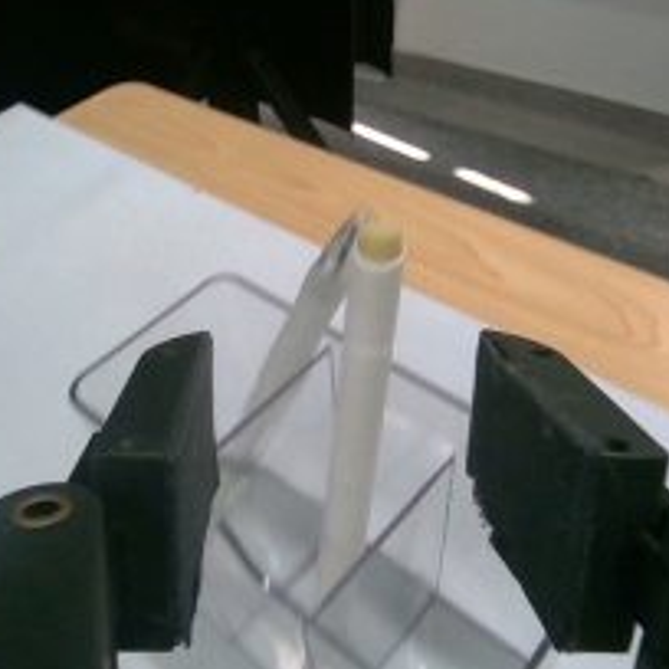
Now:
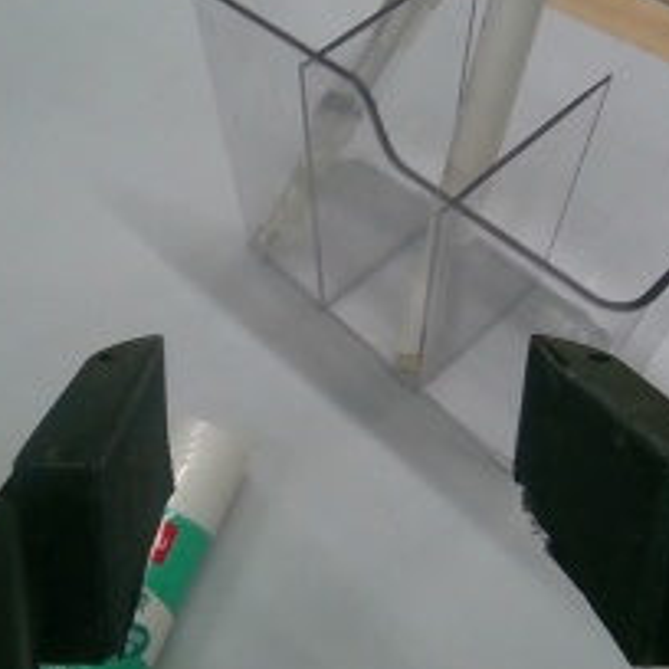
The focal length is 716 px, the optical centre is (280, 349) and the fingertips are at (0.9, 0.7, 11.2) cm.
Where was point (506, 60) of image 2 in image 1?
[360, 448]
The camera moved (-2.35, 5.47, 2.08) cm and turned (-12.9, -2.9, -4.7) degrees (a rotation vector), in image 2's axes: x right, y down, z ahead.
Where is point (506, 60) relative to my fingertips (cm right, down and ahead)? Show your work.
Same point in image 1: (360, 448)
Lens distortion: small
Without the rotation = (360, 448) rotated by (12.9, 2.9, 4.7) degrees = (395, 294)
Shift in y = 294 − 60 = 234 px
Pixels from centre = 294 − 349 = -55 px
Depth = (focal length × move down − pixels from centre × move ahead) ÷ shift = (716 × 5.47 − (-55) × 2.08) ÷ 234 = (3916.52 − (-114.4)) ÷ 234 = 4030.92 ÷ 234 = 17.2 cm
Right of the camera = (x − centre x) × depth ÷ focal length = (506 − 280) × 17.2 ÷ 716 = 5.4 cm
Down from the camera = (y − centre y) × depth ÷ focal length = (60 − 349) × 17.2 ÷ 716 = -6.9 cm
Offset = (right, down, depth) − fingertips = (5.4, -6.9, 17.2) − (0.9, 0.7, 11.2) = (4.5, -7.6, 6.0) cm
If I closed now, would that point be between the fingertips? no
